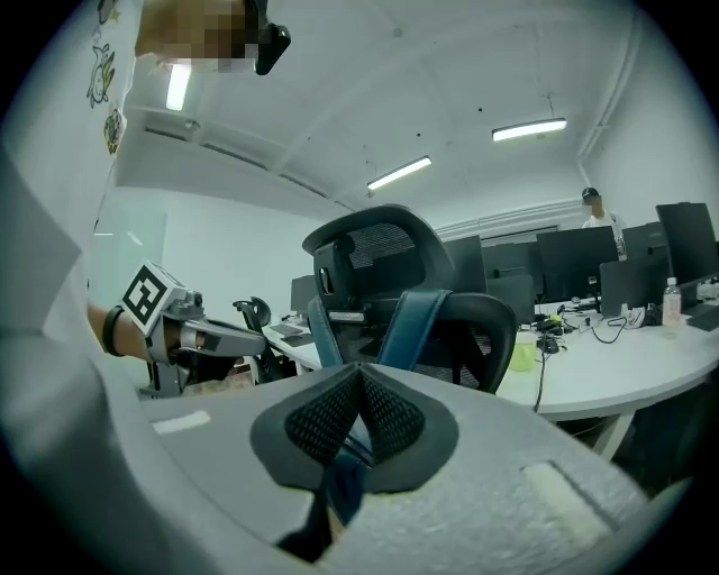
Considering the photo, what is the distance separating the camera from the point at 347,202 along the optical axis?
3922 mm

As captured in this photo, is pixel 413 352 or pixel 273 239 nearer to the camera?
pixel 413 352

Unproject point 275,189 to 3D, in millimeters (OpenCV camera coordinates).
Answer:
(-1485, -1620, 2587)

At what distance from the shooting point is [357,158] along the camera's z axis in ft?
8.553

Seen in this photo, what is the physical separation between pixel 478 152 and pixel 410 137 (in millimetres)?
1224

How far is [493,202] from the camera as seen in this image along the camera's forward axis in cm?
245.3

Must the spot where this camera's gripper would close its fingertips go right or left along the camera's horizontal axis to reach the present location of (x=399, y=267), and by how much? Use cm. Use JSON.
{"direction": "right", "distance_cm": 7.1}

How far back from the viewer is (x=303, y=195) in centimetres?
305.5

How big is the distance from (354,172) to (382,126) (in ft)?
3.655

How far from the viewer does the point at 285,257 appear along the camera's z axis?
2617 millimetres

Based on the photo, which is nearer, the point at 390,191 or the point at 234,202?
the point at 234,202

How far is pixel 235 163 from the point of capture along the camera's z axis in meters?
1.970

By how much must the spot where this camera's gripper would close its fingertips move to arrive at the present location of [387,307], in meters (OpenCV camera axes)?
(0.049, -0.013, 0.157)

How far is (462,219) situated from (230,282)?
3.950 metres

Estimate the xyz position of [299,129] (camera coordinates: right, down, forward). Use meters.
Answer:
(-0.863, -2.146, 1.845)

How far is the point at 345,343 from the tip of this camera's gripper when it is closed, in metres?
0.242

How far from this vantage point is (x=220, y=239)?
1850 mm

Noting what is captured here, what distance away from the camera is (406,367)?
221 millimetres

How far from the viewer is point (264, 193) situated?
2411 mm

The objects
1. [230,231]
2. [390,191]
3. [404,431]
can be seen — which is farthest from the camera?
[390,191]

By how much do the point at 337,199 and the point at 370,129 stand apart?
1879mm

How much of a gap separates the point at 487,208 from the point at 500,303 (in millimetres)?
3457

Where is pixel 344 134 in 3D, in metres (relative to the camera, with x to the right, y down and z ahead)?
(-0.244, -2.213, 2.073)

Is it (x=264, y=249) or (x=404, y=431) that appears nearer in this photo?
(x=404, y=431)

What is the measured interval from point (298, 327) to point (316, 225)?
2.414 meters

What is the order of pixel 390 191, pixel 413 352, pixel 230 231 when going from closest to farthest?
pixel 413 352, pixel 230 231, pixel 390 191

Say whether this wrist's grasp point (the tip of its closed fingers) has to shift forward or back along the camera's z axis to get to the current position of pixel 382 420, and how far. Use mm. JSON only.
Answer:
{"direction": "back", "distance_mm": 27}
